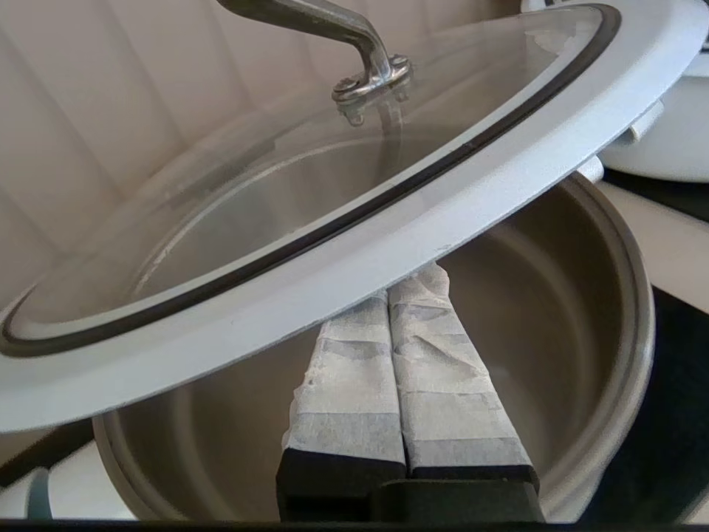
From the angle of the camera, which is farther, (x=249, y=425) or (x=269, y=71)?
(x=269, y=71)

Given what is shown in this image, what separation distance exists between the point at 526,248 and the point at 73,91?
37.3 centimetres

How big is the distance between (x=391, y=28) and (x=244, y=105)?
17.9cm

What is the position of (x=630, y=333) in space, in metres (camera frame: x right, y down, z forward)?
(0.130, 0.032, 0.230)

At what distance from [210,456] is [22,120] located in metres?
0.296

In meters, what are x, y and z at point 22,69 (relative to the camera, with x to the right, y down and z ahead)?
(-0.247, -0.146, 0.351)

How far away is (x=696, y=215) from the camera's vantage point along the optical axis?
407 mm

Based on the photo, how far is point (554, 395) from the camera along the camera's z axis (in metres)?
0.296

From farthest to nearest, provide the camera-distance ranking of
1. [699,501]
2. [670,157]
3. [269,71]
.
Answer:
1. [269,71]
2. [670,157]
3. [699,501]

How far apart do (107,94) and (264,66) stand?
145 millimetres

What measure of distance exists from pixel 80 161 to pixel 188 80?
11.8 cm

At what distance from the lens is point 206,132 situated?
0.462 meters

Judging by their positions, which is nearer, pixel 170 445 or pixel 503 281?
pixel 170 445

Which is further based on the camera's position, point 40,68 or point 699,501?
point 40,68

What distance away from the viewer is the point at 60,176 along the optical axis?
0.407 metres

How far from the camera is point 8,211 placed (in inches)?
15.59

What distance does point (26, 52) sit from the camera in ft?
1.136

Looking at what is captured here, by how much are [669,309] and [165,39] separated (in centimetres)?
44.7

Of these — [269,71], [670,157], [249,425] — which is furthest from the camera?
[269,71]

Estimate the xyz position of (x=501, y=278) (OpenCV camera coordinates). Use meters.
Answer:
(0.110, 0.010, 0.367)

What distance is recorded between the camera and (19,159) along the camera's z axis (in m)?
0.382

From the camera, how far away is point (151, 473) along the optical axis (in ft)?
0.826

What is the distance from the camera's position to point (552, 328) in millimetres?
323
